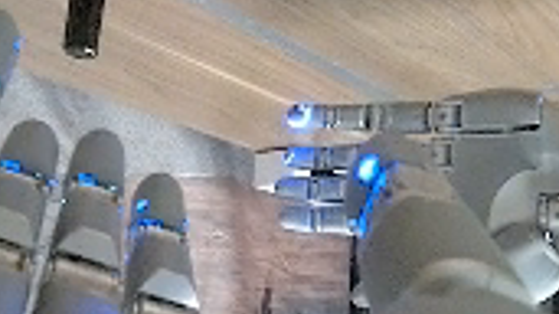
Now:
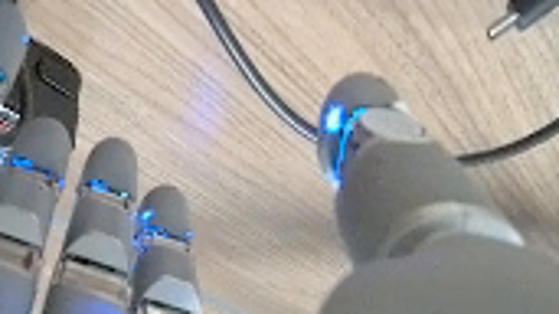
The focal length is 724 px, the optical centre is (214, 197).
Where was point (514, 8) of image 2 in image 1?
out of view
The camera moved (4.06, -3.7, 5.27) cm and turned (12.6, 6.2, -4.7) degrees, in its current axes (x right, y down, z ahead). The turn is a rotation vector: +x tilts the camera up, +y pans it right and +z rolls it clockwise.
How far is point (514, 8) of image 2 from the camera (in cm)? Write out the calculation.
Match in image 1: out of view, so can't triangulate
Estimated depth ≈ 17.3 cm
